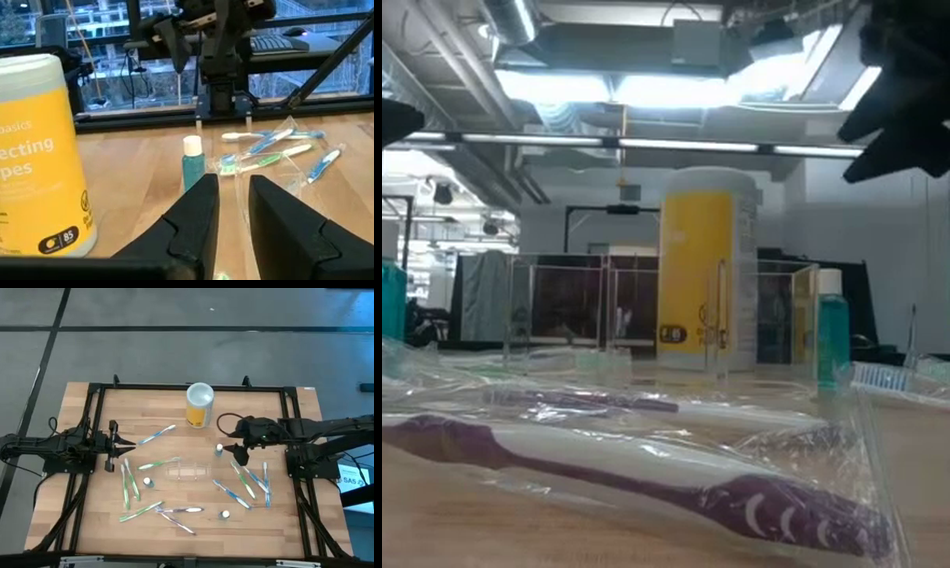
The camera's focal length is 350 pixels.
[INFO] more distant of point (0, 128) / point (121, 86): point (121, 86)
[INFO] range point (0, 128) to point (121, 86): 315 cm
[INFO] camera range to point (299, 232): 7 cm
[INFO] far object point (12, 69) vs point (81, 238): point (81, 238)
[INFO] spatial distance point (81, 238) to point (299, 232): 35 cm
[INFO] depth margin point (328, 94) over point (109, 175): 28 cm
